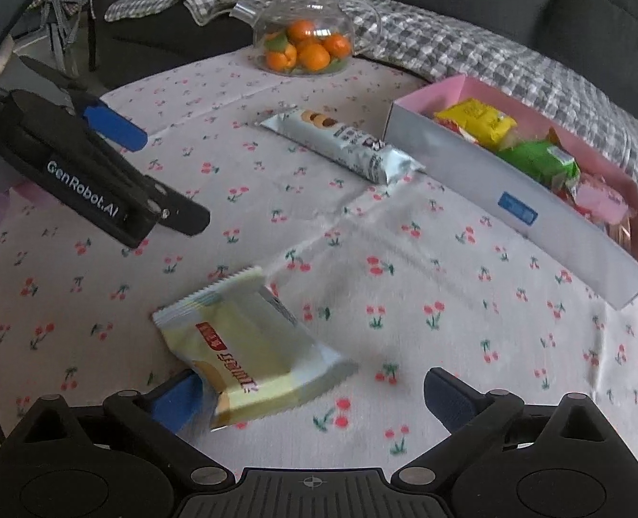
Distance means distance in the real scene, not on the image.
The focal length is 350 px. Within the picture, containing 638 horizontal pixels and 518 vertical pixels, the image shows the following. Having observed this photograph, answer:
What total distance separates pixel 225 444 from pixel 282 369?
0.041 metres

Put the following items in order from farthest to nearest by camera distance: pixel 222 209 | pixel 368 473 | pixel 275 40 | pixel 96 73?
pixel 96 73 > pixel 275 40 > pixel 222 209 > pixel 368 473

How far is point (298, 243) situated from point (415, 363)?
0.322 feet

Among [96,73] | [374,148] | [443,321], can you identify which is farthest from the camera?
[96,73]

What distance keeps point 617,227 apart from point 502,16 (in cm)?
76.3

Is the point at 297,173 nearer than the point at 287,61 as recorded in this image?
Yes

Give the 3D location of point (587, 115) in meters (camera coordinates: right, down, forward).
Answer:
(0.353, -0.198, 0.341)

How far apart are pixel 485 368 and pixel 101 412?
17.3 cm

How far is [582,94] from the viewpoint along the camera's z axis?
0.421 metres

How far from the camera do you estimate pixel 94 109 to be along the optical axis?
18.7 centimetres

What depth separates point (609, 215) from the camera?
19.1cm

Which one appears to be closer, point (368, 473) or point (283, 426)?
point (368, 473)

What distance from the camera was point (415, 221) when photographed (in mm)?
236

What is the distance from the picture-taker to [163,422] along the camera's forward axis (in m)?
0.088

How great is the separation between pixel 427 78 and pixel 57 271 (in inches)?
17.84

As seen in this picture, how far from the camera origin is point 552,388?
6.34 inches

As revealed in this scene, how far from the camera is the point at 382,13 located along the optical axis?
0.466 meters

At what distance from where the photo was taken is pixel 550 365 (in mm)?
171

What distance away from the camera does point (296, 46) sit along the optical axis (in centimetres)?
40.1

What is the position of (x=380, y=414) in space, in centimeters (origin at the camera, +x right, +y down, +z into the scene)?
(2.8, 6.9, 14.6)

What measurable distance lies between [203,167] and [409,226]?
161mm

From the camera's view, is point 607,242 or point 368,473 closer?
point 368,473

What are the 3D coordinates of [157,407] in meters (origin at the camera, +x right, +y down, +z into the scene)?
(-0.045, 0.041, 0.086)
